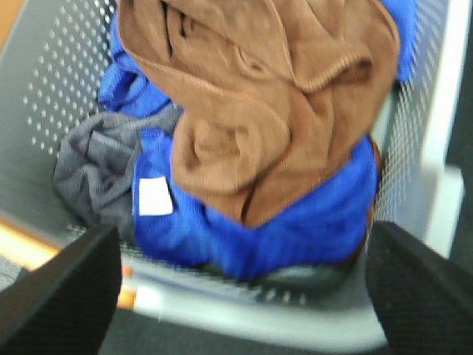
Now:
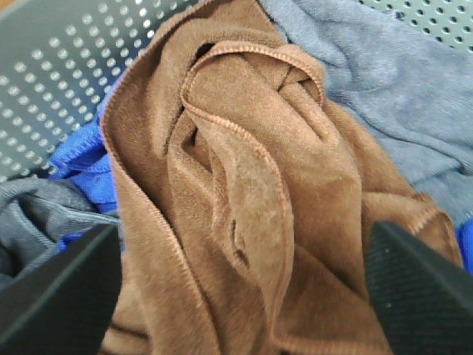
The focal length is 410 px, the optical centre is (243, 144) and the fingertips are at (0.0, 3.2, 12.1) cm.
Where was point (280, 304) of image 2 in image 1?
[291, 65]
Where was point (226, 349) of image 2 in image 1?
[276, 109]
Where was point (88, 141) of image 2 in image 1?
[116, 76]
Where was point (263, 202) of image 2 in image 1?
[248, 13]
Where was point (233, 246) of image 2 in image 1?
[246, 65]
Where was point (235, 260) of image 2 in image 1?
[252, 72]
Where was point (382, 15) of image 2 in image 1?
out of view
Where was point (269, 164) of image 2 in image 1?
out of view
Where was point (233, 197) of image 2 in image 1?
[229, 30]
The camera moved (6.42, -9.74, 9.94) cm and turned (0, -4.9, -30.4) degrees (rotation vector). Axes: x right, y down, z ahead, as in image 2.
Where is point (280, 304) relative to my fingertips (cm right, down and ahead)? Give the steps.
In image 1: (291, 65)
Lens distortion: small
Without the rotation = (291, 65) rotated by (0, 4.9, 30.4) degrees = (360, 109)
Parallax in y = 109 - 304 = -195 px
Pixels from centre = 109 - 144 = -35 px
Depth = (focal length × move down - pixels from centre × move ahead) / parallax = (410 × (-9.74) - (-35) × 9.94) / (-195) = (-3993.4 - (-347.9)) / (-195) = -3645.5 / (-195) = 18.7 cm
Right of the camera = (x - centre x) × depth / focal length = (280 - 243) × 18.7 / 410 = 1.7 cm
Down from the camera = (y - centre y) × depth / focal length = (304 - 144) × 18.7 / 410 = 7.3 cm
Offset = (right, down, depth) - fingertips = (1.7, 7.3, 18.7) - (0.0, 3.2, 12.1) = (1.7, 4.1, 6.6) cm
Between the fingers? no
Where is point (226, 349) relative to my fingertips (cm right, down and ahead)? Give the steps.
In image 1: (276, 109)
Lens distortion: small
Without the rotation = (276, 109) rotated by (0, 4.9, 30.4) degrees = (323, 140)
Parallax in y = 140 - 349 = -209 px
Pixels from centre = 140 - 144 = -4 px
Depth = (focal length × move down - pixels from centre × move ahead) / parallax = (410 × (-9.74) - (-4) × 9.94) / (-209) = (-3993.4 - (-39.76)) / (-209) = -3953.64 / (-209) = 18.9 cm
Right of the camera = (x - centre x) × depth / focal length = (226 - 243) × 18.9 / 410 = -0.8 cm
Down from the camera = (y - centre y) × depth / focal length = (349 - 144) × 18.9 / 410 = 9.4 cm
Offset = (right, down, depth) - fingertips = (-0.8, 9.4, 18.9) - (0.0, 3.2, 12.1) = (-0.8, 6.2, 6.8) cm
Between the fingers? no
